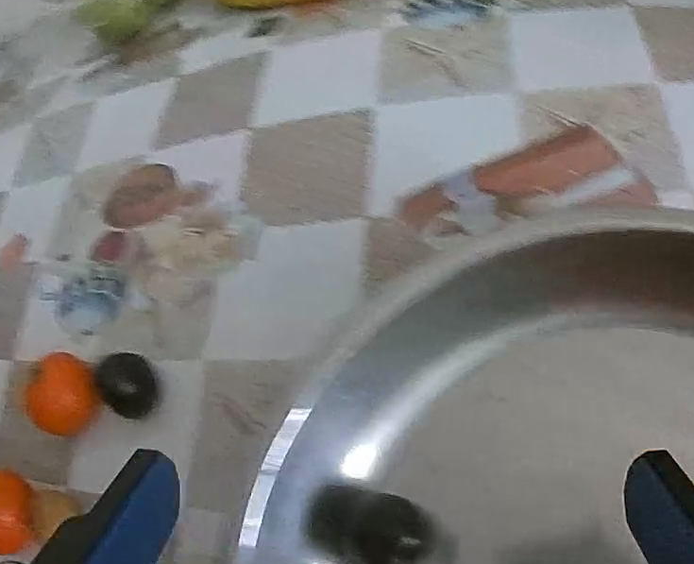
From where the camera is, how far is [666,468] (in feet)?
0.304

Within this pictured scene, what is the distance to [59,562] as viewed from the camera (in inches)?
2.90

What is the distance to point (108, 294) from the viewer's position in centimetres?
27.6

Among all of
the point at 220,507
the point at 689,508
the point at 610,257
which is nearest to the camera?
the point at 689,508

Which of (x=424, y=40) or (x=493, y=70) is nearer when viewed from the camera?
(x=493, y=70)

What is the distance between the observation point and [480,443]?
18.4 centimetres

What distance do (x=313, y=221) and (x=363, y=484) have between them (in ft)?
0.380

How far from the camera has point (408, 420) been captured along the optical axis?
19.2 cm

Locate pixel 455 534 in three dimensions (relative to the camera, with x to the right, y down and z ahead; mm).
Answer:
(34, 82, 173)

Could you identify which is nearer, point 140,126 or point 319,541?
point 319,541

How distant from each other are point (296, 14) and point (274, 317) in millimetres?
207

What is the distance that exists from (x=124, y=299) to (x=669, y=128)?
264mm

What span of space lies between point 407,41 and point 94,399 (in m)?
0.235

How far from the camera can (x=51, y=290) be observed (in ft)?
0.964

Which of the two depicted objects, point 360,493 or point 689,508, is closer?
point 689,508

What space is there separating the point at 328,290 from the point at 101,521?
156 millimetres

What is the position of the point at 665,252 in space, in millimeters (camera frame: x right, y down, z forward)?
(102, -10, 167)

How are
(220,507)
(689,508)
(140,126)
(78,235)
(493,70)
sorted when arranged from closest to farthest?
(689,508)
(220,507)
(493,70)
(78,235)
(140,126)

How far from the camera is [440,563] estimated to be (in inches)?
6.68

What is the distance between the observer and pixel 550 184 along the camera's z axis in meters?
0.221

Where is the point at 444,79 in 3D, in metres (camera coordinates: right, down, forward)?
(0.046, -0.098, 0.265)

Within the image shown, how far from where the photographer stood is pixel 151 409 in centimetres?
23.4

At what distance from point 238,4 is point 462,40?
163 millimetres
